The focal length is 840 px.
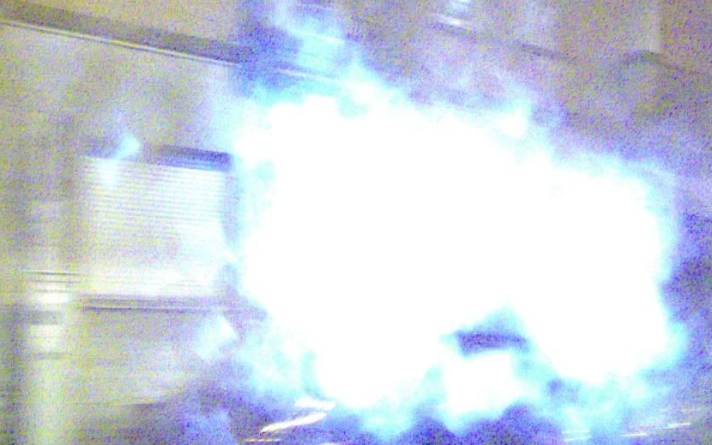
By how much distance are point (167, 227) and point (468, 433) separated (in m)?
5.01

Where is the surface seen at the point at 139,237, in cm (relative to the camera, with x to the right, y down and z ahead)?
(-237, 15, 907)

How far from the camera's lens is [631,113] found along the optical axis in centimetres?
1249

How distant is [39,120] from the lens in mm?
8133

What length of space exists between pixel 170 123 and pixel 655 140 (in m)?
7.70

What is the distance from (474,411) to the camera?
216 inches

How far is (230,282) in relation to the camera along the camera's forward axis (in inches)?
371

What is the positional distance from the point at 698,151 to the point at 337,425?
11121 mm

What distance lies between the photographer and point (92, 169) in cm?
882

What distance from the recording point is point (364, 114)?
10549 mm

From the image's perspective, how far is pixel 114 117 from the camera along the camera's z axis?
872 cm

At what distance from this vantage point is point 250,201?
377 inches

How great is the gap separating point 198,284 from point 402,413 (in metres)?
4.85

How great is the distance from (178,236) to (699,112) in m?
8.63

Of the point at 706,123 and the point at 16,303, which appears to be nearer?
the point at 16,303

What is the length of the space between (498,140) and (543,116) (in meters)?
0.96

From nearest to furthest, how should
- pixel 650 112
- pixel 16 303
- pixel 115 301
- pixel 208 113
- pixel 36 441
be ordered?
pixel 36 441 → pixel 16 303 → pixel 115 301 → pixel 208 113 → pixel 650 112

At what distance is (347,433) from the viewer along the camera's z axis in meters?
4.78

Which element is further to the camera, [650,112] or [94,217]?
[650,112]

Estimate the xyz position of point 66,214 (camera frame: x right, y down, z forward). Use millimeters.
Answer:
(-2933, -78, 8360)

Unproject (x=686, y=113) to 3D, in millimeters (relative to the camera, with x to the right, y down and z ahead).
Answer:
(5101, -1590, 13801)

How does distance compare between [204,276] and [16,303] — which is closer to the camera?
[16,303]

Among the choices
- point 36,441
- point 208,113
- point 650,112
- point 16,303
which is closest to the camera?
point 36,441
